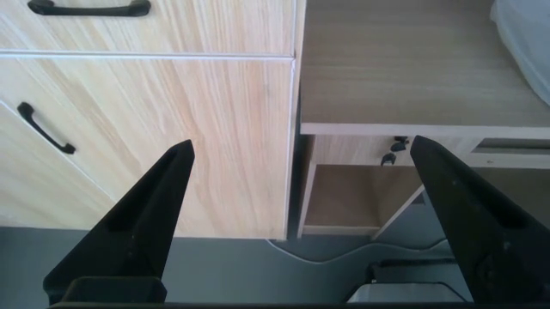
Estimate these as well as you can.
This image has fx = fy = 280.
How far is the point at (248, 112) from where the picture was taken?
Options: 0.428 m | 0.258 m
0.428 m

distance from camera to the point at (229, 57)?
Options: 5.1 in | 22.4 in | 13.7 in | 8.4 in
13.7 in

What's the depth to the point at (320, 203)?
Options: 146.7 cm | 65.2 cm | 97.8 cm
97.8 cm

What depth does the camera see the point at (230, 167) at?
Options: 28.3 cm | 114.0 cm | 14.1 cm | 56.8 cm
56.8 cm

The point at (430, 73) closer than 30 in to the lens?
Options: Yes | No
Yes

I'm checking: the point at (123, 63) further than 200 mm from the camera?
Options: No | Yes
Yes

